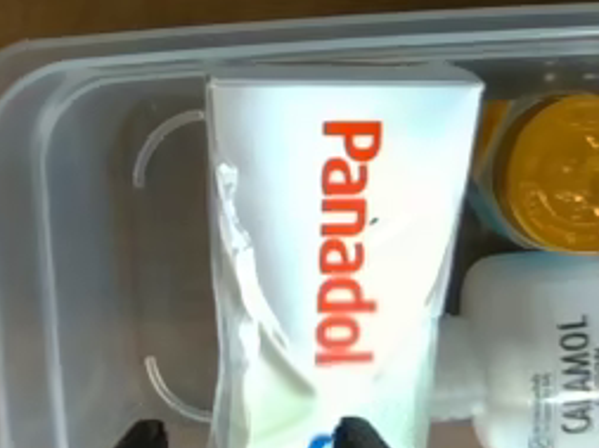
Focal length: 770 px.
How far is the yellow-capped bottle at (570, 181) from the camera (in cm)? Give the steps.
True size ≈ 3.9 cm
Opposite edges: (570, 93), (570, 250)
Apparent size = 250 - 93 = 157 px
Distance = focal length * true size / apparent size = 770 * 3.9 / 157 = 19.1 cm
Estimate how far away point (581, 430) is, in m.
0.220
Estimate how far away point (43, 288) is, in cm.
25.1
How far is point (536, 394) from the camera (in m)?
0.217
